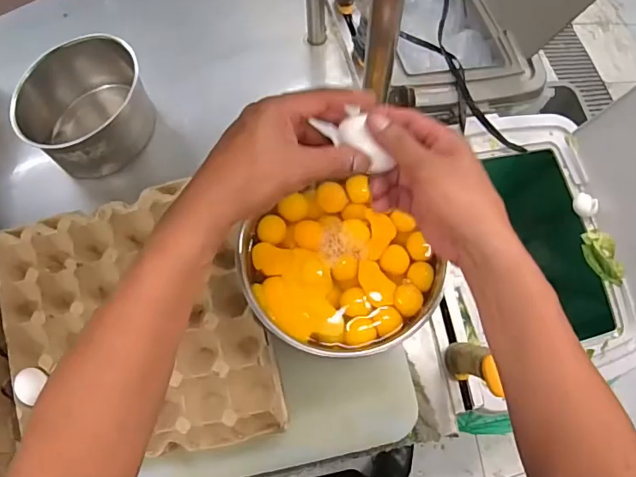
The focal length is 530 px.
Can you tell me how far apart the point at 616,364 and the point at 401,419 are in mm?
466

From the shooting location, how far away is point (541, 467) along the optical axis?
12.82 inches

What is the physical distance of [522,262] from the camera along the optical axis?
1.107 feet

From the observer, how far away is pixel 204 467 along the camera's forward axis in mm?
530

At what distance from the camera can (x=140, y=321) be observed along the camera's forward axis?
0.318 m

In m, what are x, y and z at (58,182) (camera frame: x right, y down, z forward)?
(-0.377, -0.095, 0.706)

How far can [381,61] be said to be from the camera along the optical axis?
0.430 m

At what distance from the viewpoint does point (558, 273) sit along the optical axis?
119.5cm

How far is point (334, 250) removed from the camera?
0.505 metres

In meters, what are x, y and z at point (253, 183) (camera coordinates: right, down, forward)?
(-0.044, -0.038, 0.358)

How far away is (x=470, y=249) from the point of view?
35.0 centimetres

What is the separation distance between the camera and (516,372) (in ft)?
1.121

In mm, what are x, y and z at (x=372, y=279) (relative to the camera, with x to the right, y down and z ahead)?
(52, 39, 500)

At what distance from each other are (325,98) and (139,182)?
432 mm
